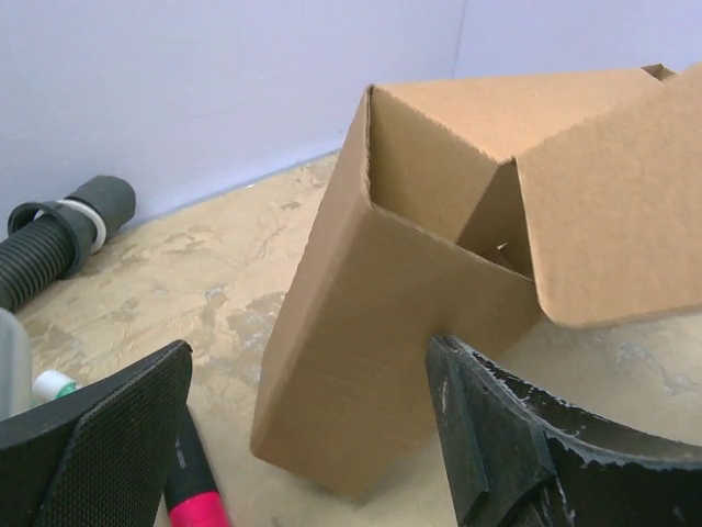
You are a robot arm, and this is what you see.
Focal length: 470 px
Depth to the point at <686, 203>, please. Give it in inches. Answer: Roughly 4.0 inches.
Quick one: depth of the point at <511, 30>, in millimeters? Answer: I'd estimate 740 millimeters.
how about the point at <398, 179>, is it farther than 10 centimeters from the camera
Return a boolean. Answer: true
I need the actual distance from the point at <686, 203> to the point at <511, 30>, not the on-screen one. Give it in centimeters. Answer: About 75.1 centimeters.
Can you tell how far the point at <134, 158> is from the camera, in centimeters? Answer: It's 49.0 centimeters away.
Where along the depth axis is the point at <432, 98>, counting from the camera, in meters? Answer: Its depth is about 0.168 meters.
